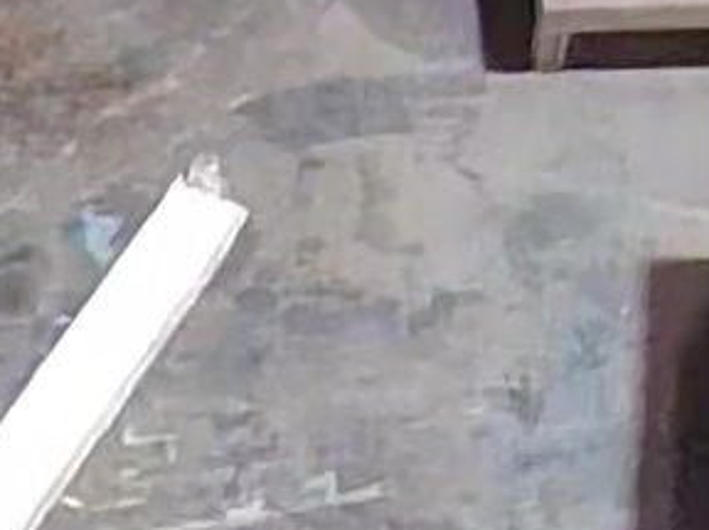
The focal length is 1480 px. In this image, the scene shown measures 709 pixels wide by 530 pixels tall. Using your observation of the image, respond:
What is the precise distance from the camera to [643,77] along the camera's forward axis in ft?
2.354

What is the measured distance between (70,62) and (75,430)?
0.650 ft

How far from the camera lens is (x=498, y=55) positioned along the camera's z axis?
0.717m

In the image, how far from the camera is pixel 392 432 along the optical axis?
63.6cm

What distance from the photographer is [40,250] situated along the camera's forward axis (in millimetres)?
672

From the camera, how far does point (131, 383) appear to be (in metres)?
0.640

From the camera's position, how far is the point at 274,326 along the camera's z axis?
0.660 metres

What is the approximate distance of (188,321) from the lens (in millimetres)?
655

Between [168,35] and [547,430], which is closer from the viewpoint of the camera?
[547,430]

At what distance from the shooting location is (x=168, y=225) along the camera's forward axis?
676 millimetres

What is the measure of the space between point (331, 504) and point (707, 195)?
228 mm

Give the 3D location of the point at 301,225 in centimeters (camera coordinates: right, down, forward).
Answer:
(-2.4, -1.8, 68.3)

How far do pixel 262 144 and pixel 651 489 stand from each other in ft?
0.797

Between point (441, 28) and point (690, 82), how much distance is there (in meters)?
0.123

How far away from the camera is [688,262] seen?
667mm

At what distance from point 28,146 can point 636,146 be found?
28.8cm

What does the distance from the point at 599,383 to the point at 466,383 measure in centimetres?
5.8

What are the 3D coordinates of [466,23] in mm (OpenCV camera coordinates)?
(54, -117, 720)

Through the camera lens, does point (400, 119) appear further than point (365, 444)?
Yes

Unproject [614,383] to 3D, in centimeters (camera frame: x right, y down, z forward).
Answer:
(11.4, 5.2, 64.1)

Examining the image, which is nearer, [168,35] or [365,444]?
[365,444]
